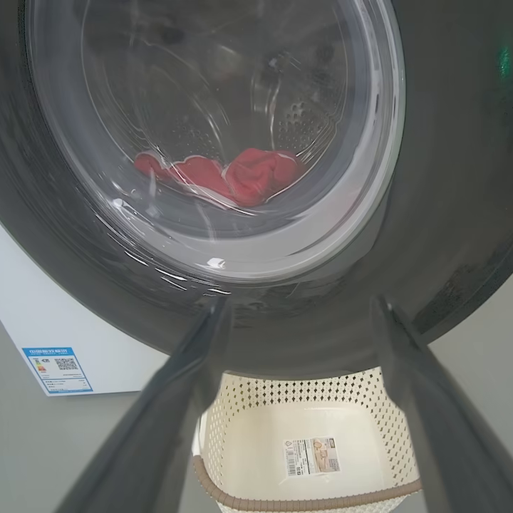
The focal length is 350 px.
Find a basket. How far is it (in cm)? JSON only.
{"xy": [302, 444], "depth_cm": 55.3}
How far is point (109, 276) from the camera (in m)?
0.39
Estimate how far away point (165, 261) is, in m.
0.38
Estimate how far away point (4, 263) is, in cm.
40.1
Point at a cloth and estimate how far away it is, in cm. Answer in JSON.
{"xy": [241, 184], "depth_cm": 46.8}
